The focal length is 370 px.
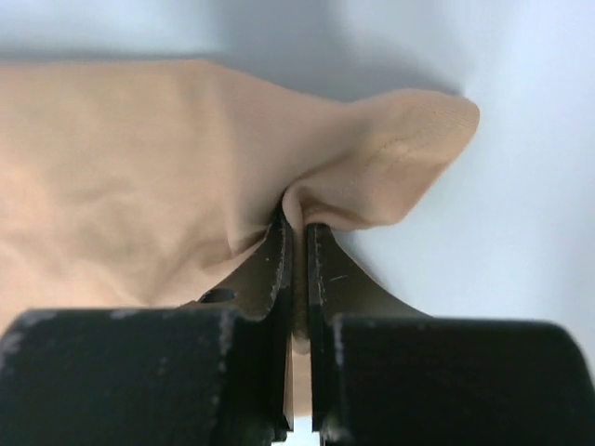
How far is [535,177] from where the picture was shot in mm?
133

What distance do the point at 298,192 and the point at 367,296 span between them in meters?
0.07

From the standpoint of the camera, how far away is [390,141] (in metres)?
0.13

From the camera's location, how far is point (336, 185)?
0.14m

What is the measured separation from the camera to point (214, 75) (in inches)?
4.98

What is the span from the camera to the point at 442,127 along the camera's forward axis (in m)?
0.13

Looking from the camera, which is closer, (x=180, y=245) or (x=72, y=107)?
(x=72, y=107)

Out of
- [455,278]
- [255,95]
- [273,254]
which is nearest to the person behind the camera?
[273,254]

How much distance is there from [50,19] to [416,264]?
0.16 metres

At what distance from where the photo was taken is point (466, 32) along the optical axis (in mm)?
114

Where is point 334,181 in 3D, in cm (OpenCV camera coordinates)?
(1.3, -1.7, 14.1)

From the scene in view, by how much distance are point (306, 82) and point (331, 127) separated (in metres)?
0.02

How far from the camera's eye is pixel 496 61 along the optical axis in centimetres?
11.6

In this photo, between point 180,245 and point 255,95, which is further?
point 180,245

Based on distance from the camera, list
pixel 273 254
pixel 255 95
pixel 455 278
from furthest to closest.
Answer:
pixel 455 278 > pixel 255 95 > pixel 273 254

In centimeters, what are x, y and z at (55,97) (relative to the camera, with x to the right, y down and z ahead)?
(-8.9, -4.6, 12.9)

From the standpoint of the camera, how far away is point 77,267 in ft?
0.52

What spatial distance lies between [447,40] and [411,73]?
0.01 meters

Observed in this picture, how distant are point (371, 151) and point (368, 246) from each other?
4.0 cm

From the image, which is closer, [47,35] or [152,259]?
[47,35]

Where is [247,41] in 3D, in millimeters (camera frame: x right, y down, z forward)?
(-18, -61, 120)

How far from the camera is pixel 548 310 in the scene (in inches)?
6.28

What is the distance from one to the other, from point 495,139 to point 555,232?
0.157 ft
